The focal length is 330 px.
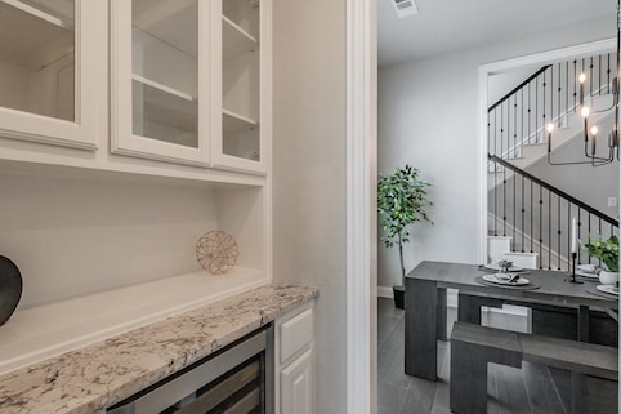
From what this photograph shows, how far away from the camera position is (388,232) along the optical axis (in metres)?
4.43

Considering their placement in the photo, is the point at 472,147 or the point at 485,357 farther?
the point at 472,147

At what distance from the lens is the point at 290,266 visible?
1.56 m

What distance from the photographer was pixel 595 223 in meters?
4.83

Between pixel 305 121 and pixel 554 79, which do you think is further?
pixel 554 79

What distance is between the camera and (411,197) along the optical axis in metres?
4.13

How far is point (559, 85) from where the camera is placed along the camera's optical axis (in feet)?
18.0

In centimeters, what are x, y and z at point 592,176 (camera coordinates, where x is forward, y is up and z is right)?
(551, 46, 422)

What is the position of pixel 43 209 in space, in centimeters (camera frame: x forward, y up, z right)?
(101, -1, -91)

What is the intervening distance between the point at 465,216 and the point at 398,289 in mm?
1172

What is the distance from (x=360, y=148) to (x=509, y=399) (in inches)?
81.2

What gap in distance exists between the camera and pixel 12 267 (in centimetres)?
81

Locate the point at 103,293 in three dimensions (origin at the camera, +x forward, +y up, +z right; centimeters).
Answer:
(114, -33, -78)

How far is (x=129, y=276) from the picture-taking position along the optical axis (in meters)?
1.29

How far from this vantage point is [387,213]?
414cm

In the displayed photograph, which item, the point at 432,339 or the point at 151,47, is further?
the point at 432,339

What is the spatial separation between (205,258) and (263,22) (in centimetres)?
117

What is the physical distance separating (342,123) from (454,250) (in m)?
3.25

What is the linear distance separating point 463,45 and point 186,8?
375 cm

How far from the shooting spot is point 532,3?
325 cm

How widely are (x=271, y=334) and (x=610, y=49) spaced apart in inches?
170

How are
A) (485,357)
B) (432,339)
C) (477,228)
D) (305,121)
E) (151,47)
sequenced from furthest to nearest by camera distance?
(477,228) > (432,339) > (485,357) > (305,121) > (151,47)

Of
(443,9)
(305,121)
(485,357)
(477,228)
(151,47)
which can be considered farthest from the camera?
(477,228)
